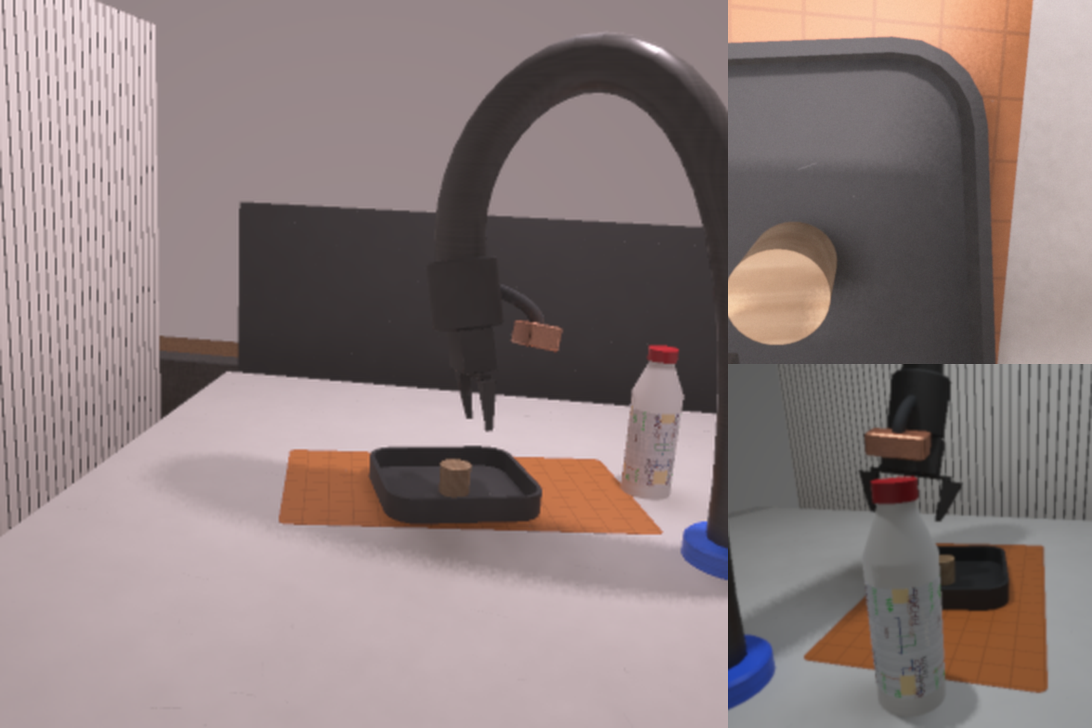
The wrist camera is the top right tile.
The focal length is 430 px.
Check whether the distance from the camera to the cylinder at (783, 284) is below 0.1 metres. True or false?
false

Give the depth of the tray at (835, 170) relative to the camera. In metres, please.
0.164 metres.

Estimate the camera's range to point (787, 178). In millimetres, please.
Depth: 163 millimetres.

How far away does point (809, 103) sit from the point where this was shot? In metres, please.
Point (809, 103) sits about 0.158 metres away.

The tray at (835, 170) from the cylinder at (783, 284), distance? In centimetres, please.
About 4.6 centimetres apart.

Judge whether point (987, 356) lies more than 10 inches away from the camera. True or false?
false

